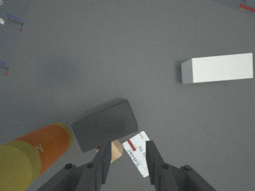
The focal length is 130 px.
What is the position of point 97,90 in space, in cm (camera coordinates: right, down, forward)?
(-6.2, -1.1, 27.0)

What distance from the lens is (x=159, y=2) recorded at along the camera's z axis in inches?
10.05

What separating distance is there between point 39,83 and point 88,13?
0.576ft

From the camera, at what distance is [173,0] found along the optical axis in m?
0.254

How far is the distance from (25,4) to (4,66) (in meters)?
0.544

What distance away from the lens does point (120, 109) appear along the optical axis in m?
0.216

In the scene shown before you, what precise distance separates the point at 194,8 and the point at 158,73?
0.468ft

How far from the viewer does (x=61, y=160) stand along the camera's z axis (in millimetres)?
281

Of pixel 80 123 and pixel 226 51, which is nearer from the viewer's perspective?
pixel 80 123

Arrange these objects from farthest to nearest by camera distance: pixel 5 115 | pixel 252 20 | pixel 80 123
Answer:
pixel 5 115 > pixel 252 20 > pixel 80 123

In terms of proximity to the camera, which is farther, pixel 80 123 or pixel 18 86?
pixel 18 86

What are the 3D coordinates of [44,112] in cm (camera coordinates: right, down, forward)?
(-17.6, 3.6, 27.7)

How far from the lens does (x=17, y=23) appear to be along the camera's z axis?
1.079 metres

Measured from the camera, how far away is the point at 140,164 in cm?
27.3

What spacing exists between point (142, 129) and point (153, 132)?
2.3 centimetres

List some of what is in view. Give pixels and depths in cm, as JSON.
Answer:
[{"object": "card", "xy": [138, 151], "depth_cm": 27.2}, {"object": "block", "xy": [105, 125], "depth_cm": 21.9}, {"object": "bottle", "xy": [32, 155], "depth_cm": 17.1}]

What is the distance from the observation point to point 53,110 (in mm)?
276

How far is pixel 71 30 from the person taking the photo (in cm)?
26.5
